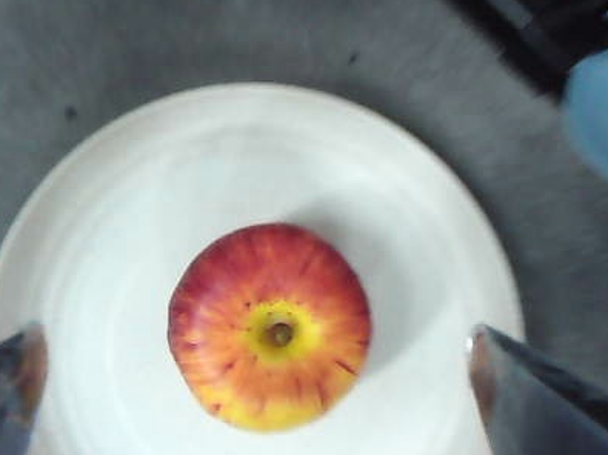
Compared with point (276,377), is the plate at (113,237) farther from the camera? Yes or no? Yes
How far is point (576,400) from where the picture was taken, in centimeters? 10.5
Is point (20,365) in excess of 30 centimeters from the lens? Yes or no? No
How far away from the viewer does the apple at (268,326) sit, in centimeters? 21.5
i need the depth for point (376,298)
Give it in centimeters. 27.5
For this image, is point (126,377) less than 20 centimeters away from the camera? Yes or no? No
